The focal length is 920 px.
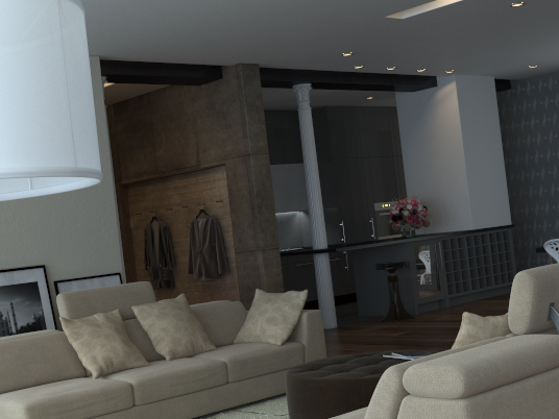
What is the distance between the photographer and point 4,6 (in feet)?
5.34

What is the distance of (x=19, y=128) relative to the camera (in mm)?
1624

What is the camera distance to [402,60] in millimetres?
10863

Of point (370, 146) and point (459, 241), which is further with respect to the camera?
point (370, 146)

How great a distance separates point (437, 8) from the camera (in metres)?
8.32

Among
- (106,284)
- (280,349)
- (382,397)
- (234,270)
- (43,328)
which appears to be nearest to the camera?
(382,397)

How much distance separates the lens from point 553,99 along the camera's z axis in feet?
44.3

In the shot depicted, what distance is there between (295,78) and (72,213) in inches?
144

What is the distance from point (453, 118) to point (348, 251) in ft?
8.94

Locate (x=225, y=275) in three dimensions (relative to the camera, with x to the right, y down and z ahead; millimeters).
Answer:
(-597, 734, 10229)

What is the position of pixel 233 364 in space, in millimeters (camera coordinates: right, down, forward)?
(-319, 1058, 6310)

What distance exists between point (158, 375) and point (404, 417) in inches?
114

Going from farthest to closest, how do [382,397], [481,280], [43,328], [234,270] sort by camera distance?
[481,280] > [234,270] > [43,328] > [382,397]

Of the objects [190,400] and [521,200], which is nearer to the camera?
[190,400]

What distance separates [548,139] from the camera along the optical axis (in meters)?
13.6

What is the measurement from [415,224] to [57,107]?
10.5 meters

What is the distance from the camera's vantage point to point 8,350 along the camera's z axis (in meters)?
5.80

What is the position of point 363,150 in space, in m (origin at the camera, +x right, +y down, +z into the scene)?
(1.29, -0.91, 14.56)

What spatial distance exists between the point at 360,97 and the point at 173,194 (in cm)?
397

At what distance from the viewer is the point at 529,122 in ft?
45.2

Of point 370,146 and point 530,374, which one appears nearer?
point 530,374

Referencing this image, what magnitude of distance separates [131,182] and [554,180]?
617 centimetres

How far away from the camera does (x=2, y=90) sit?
5.28 ft
